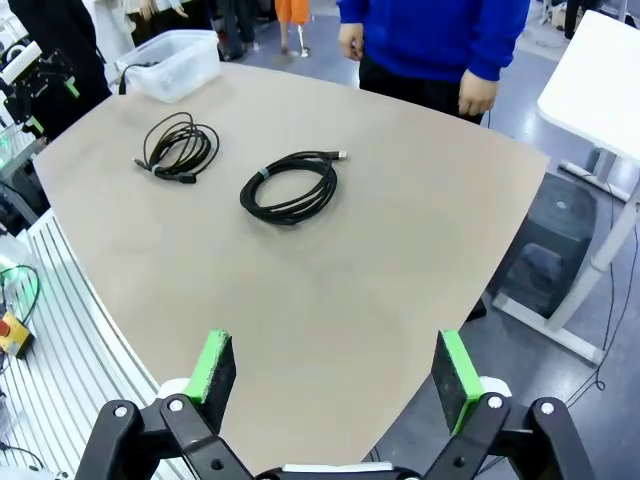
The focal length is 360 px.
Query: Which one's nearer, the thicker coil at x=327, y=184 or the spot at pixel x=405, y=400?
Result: spot at pixel x=405, y=400
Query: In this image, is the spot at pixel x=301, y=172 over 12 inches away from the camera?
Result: Yes
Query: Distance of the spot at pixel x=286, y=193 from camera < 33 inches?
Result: Yes
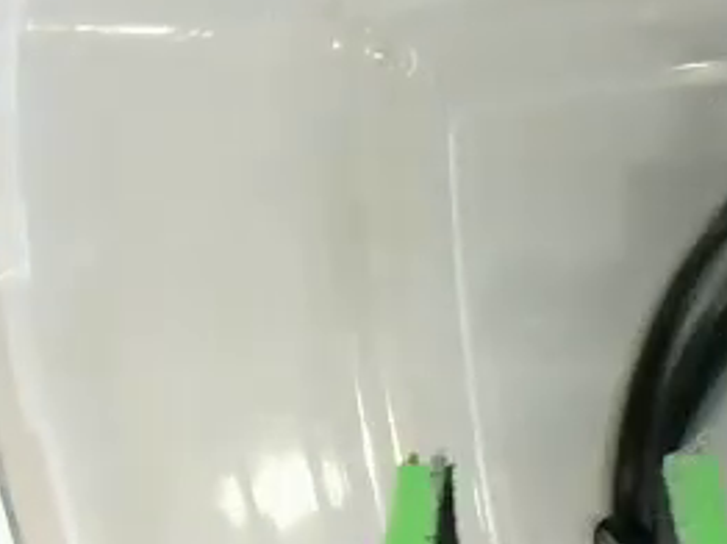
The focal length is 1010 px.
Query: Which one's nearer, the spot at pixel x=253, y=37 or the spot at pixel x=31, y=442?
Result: spot at pixel x=31, y=442
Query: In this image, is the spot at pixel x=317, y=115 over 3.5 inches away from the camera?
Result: Yes
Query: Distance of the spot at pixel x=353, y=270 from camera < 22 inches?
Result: Yes
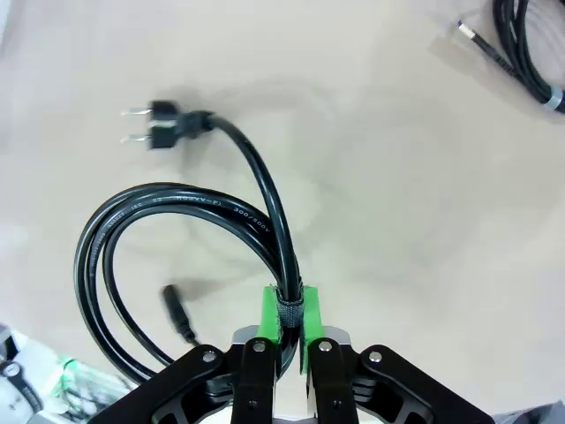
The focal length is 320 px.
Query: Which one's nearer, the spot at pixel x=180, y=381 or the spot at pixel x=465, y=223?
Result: spot at pixel x=180, y=381
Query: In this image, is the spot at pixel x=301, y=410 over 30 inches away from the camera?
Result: No
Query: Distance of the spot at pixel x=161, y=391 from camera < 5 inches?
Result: Yes
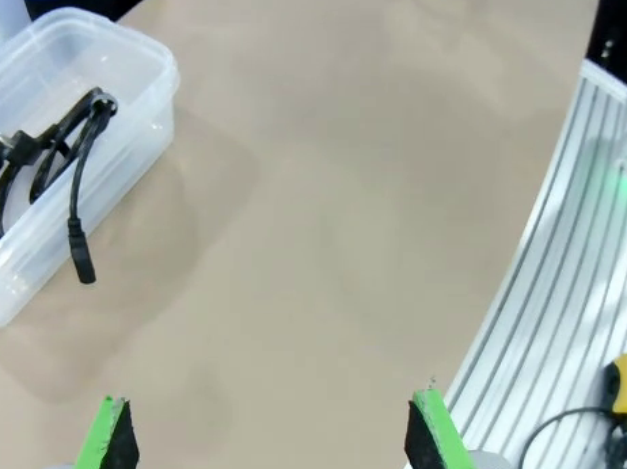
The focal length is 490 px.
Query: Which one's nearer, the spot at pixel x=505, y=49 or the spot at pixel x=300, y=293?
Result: spot at pixel x=300, y=293
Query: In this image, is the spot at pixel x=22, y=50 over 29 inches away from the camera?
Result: No
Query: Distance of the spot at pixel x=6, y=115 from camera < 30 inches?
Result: Yes
